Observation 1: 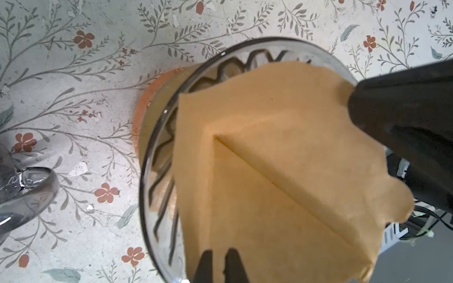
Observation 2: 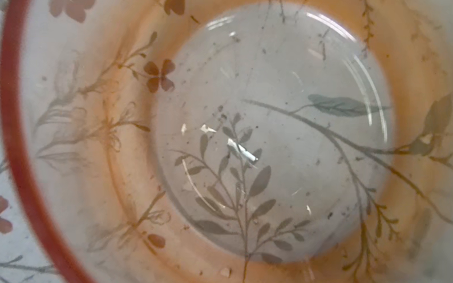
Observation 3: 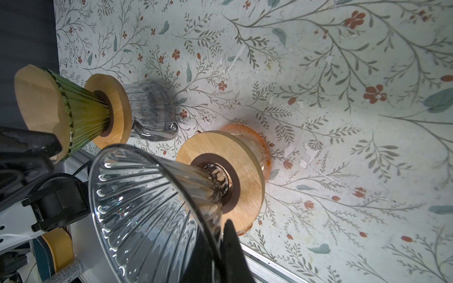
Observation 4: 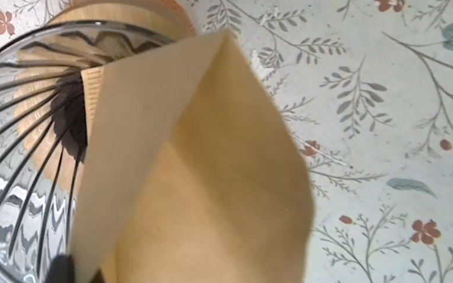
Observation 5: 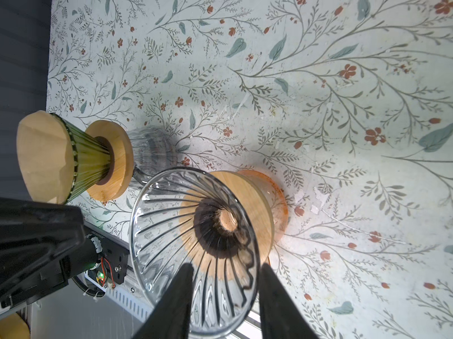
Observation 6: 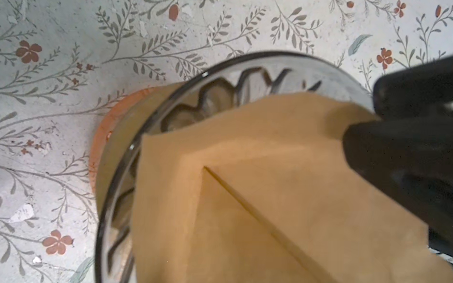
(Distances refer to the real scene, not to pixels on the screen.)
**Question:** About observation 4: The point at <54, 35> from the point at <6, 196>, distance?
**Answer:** Roughly 71 millimeters.

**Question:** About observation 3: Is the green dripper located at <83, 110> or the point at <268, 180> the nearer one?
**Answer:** The green dripper located at <83, 110> is nearer.

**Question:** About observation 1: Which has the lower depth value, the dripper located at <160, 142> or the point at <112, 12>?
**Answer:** The dripper located at <160, 142>, I think.

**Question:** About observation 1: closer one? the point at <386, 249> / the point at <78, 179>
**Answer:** Looks like the point at <78, 179>.

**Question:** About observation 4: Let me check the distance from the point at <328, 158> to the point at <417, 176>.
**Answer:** roughly 57 millimeters

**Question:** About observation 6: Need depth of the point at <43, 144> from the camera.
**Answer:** 206 millimeters from the camera.

